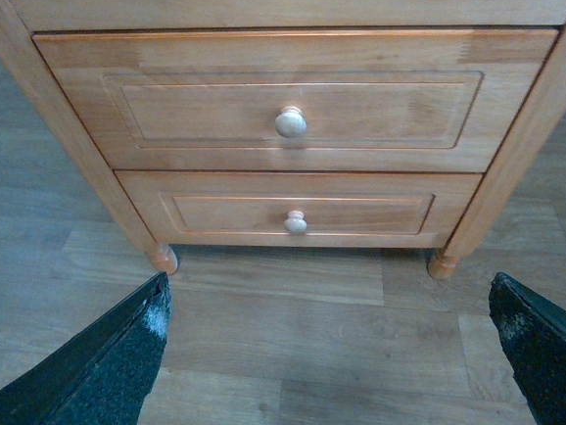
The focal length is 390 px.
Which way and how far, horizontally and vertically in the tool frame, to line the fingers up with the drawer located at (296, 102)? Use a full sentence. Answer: To line the gripper up with the drawer located at (296, 102) in its own frame, it should move 0.2 in left and 0.9 in down.
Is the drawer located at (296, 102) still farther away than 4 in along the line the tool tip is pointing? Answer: yep
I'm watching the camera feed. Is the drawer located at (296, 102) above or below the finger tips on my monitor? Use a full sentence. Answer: In the picture, the drawer located at (296, 102) is above the finger tips.
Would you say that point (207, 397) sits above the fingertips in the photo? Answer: Nope.
